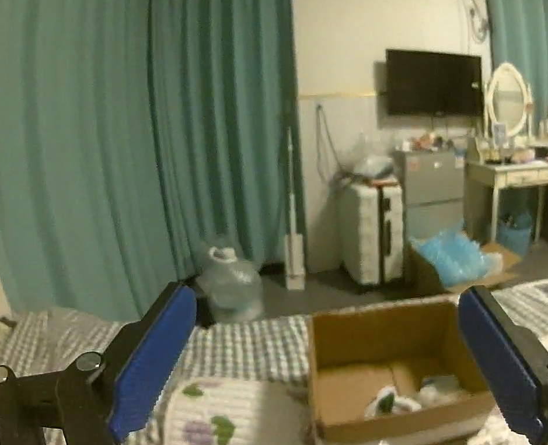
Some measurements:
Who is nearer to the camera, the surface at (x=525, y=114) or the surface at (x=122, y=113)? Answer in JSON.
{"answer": "surface at (x=122, y=113)"}
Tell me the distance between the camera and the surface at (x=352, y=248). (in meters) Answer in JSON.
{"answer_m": 2.03}
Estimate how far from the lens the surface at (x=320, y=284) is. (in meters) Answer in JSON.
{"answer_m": 2.15}
